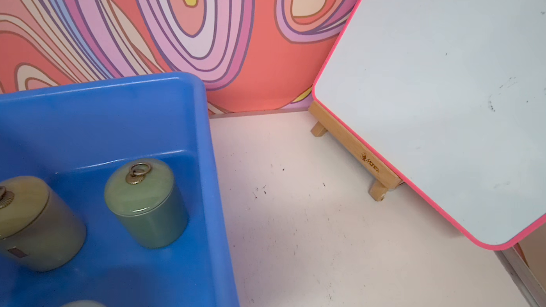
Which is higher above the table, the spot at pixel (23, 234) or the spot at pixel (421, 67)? The spot at pixel (421, 67)
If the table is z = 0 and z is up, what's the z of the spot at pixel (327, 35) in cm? Roughly 11.9 cm
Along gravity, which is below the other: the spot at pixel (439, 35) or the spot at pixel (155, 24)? The spot at pixel (155, 24)
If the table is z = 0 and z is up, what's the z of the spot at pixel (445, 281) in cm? Roughly 0.0 cm
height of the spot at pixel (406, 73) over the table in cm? Roughly 14.4 cm
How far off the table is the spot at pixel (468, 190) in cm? Roughly 8.5 cm
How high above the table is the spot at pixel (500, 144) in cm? Roughly 13.5 cm
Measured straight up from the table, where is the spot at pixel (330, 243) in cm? Roughly 0.0 cm
